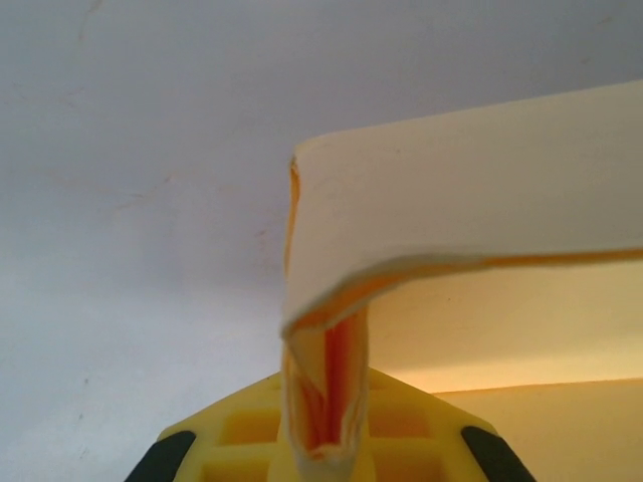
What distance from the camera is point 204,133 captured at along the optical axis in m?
0.145

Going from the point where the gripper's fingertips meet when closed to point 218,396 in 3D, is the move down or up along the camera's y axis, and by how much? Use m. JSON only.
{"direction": "down", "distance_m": 0.026}

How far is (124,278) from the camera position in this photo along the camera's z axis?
0.158 m

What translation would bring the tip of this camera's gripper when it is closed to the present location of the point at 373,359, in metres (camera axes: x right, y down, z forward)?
(0.016, 0.007, 0.045)

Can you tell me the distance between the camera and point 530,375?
0.430ft

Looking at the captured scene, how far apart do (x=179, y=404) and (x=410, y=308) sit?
0.100 m

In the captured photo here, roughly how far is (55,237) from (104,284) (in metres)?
0.029

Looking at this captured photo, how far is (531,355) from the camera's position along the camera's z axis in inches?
5.08

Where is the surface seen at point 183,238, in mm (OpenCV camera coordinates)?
(-53, -1, 151)

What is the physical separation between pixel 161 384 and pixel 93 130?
105 mm

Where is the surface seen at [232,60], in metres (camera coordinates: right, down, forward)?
(-0.032, -0.064, 0.141)

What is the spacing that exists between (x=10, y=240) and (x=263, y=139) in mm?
121

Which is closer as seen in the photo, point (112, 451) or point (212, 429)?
point (212, 429)

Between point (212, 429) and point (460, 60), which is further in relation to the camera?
point (460, 60)

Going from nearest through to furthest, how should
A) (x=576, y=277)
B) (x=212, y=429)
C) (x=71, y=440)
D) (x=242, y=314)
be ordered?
(x=212, y=429) < (x=576, y=277) < (x=242, y=314) < (x=71, y=440)

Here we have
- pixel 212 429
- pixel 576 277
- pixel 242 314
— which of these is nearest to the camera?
pixel 212 429

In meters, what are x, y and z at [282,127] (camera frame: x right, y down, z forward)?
(-0.014, -0.040, 0.139)

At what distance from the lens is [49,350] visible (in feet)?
0.552

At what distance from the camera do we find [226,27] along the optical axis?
0.460 ft

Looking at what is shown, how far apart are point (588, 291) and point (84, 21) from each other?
0.203m

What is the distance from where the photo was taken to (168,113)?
14.7 centimetres

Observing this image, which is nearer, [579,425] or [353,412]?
[353,412]

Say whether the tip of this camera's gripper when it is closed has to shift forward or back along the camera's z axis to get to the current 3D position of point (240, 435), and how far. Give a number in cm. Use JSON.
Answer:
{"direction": "back", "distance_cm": 2.3}

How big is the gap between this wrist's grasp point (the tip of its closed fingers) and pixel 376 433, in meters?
0.025

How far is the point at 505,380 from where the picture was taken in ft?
0.436

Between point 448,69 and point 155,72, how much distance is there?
106 millimetres

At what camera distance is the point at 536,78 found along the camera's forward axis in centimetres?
12.2
